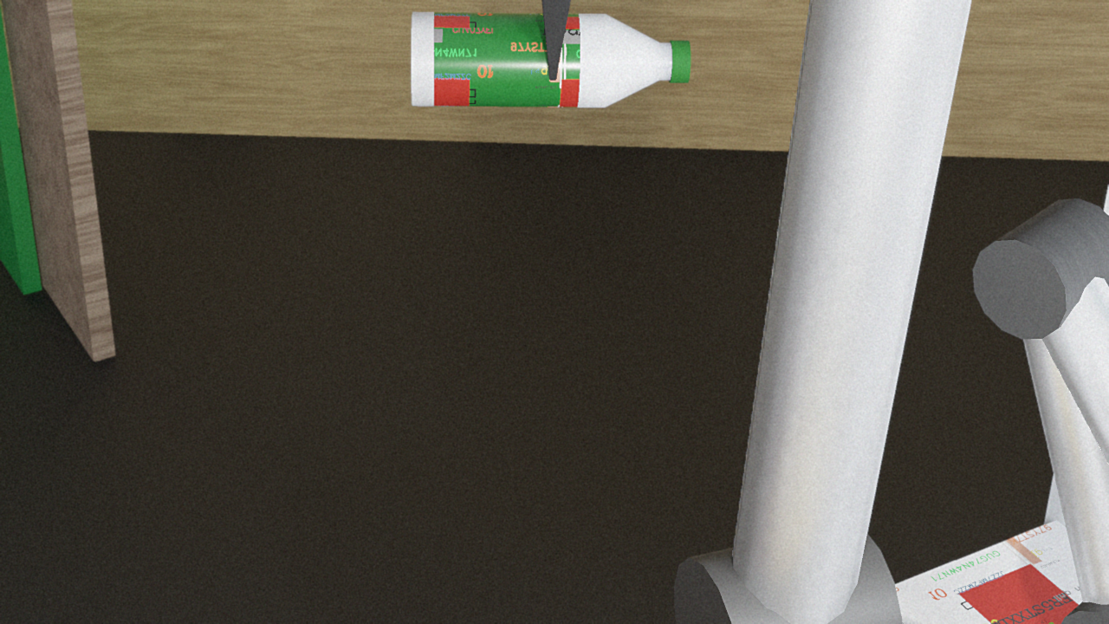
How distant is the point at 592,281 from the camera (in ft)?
11.850

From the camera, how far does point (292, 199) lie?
12.605 feet

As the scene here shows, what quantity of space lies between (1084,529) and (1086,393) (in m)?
0.101

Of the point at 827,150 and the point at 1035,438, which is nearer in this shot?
the point at 827,150

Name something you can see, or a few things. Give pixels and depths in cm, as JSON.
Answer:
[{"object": "bottle", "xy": [520, 62], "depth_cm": 136.9}]

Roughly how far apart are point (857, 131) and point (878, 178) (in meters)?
0.028

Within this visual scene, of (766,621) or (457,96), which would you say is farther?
(457,96)

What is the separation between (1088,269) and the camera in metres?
1.105

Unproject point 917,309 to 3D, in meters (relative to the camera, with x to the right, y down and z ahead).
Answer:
(0.643, -0.004, 3.549)

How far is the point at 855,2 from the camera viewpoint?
0.894 m

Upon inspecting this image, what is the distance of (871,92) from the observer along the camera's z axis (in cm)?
91.6

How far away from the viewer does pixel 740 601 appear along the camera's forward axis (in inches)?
44.27

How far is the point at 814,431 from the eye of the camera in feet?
3.414

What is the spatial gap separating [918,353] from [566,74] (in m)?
2.164

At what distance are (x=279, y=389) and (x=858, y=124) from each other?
2467mm

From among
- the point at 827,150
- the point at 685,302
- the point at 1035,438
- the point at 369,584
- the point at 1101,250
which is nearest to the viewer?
the point at 827,150

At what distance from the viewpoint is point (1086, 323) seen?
3.607 feet

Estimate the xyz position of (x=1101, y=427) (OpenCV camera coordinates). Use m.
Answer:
(0.300, 0.063, 1.096)
